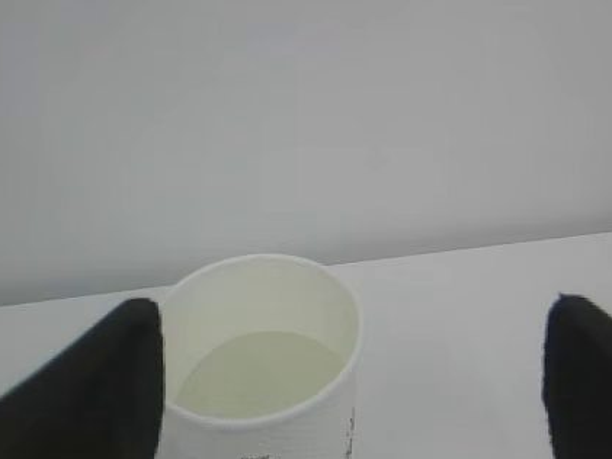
distance from camera to the spot at pixel (396,278): 47.6 cm
less depth (the spot at pixel (15,183) vs the spot at pixel (212,304)): The spot at pixel (212,304)
the spot at pixel (215,448) distance from viewpoint: 24.2 cm
the spot at pixel (124,204) camera depth: 47.2 cm
distance camera to the spot at pixel (16,419): 8.3 cm
the spot at pixel (486,202) camera depth: 50.2 cm
